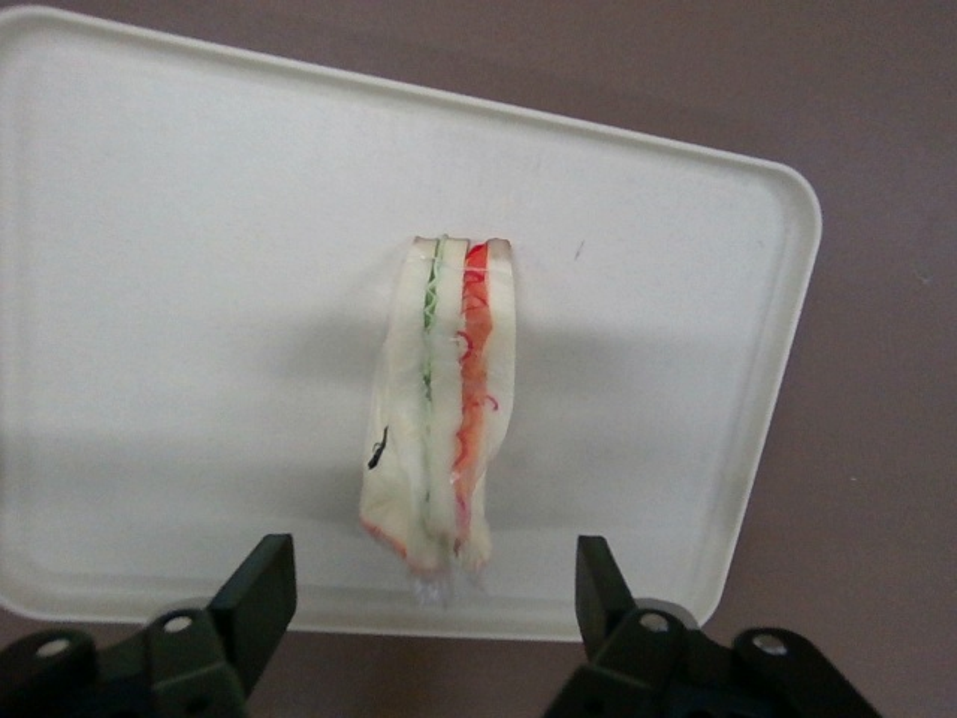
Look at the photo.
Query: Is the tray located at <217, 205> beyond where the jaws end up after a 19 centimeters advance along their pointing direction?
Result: No
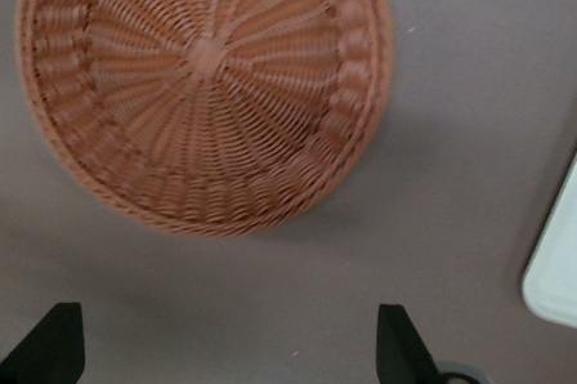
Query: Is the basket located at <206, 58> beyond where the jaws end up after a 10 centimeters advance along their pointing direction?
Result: Yes
